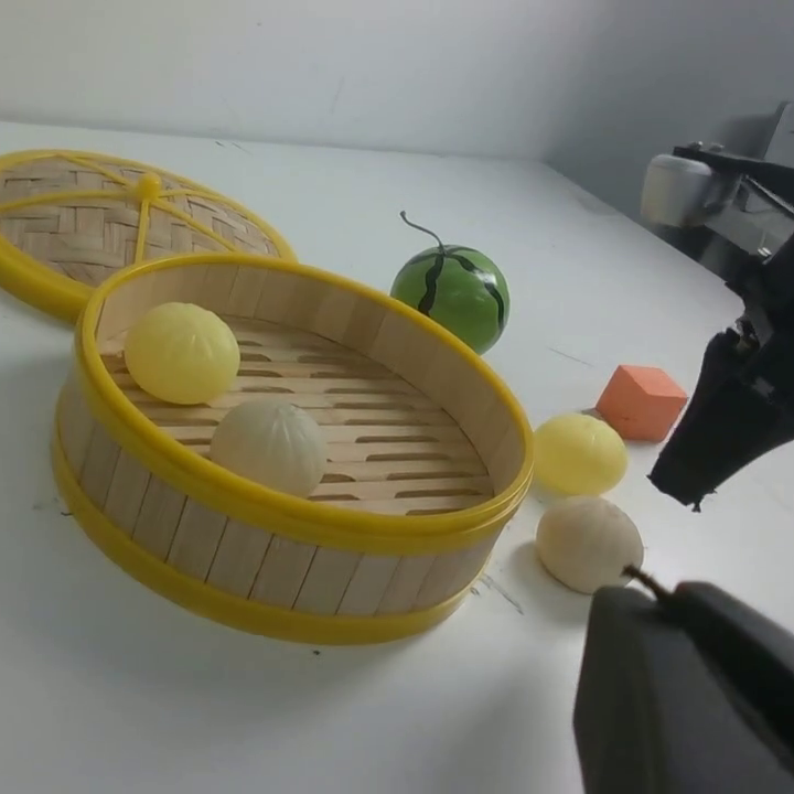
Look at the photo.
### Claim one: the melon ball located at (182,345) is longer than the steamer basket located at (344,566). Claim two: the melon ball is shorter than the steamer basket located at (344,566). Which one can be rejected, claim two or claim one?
Claim one

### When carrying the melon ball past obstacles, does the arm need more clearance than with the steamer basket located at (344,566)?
No

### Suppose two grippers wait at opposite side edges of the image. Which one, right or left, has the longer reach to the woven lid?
Right

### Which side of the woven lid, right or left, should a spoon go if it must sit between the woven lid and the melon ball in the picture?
Right

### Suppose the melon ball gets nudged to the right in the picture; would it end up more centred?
Yes

